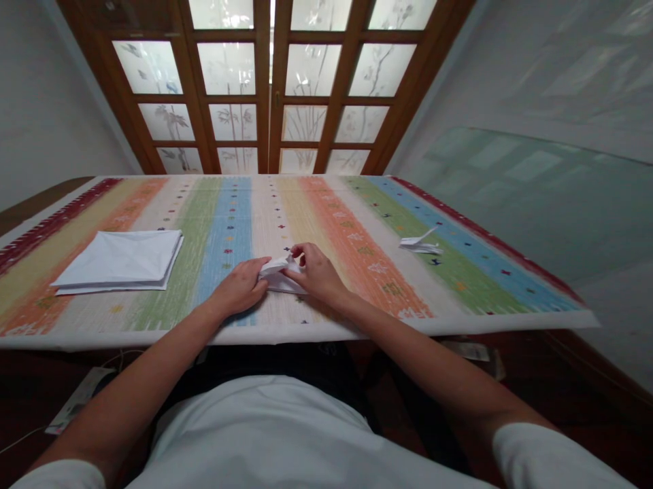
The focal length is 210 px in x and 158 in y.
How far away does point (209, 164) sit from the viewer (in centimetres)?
195.2

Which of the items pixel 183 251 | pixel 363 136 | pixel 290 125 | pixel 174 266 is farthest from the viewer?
pixel 363 136

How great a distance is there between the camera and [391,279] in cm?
51.9

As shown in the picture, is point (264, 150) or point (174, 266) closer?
point (174, 266)

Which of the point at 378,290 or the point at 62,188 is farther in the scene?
the point at 62,188

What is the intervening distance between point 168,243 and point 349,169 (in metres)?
2.317

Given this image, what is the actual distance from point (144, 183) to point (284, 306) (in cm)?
85.3

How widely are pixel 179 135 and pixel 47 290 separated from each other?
2.150 m

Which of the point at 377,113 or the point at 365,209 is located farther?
the point at 377,113

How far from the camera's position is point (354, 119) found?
1983 millimetres

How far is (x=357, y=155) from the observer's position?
7.734ft

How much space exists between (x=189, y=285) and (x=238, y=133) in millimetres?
2165

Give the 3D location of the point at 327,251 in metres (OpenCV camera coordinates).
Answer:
(0.000, 0.024, 0.554)

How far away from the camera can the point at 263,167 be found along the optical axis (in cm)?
222.9

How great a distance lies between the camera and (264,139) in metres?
1.980

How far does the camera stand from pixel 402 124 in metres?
2.201

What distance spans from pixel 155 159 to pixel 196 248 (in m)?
2.310

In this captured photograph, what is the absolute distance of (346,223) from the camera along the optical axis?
68.3 centimetres

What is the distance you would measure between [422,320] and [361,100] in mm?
2321

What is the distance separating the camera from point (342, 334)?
1.280ft

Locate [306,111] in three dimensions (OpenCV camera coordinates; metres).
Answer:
(-0.181, -1.545, 1.890)

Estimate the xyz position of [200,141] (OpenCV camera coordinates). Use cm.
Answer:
(-114.9, -128.6, 174.4)

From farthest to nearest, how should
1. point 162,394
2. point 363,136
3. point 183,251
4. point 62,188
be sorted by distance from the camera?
point 363,136 > point 62,188 > point 183,251 > point 162,394
